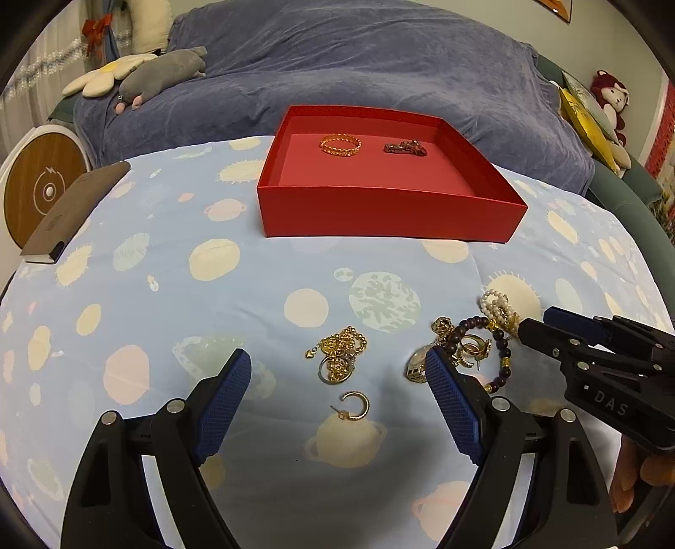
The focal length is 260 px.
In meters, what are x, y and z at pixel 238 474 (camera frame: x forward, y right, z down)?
(0.107, -0.055, 0.104)

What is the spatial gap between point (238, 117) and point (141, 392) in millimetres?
800

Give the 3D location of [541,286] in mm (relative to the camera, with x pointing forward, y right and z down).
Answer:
(202, 201, 3)

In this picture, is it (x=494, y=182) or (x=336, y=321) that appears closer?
(x=336, y=321)

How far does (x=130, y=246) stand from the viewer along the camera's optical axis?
19.7cm

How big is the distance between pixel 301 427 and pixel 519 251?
260mm

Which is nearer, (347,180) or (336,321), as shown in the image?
(336,321)

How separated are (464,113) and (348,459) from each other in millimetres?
929

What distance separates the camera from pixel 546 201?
317 mm

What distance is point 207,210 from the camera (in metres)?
0.231

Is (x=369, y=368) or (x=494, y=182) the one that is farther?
(x=494, y=182)

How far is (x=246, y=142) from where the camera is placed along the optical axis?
33.1 cm

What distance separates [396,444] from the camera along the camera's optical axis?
0.124 meters

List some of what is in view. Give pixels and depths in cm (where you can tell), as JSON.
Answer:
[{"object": "dark notebook", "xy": [76, 210]}, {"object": "blue-grey throw", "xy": [359, 63], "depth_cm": 77.7}, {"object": "yellow cushion", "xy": [584, 113]}, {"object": "flower cushion", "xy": [105, 76]}, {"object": "grey plush", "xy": [165, 73]}, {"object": "pale blue cloth", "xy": [177, 304], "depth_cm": 16.7}]

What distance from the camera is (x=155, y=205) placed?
0.771 feet

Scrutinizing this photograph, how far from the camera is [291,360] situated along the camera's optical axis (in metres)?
0.152

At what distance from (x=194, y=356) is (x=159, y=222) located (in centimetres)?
16.1

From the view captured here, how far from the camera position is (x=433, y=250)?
0.709 feet
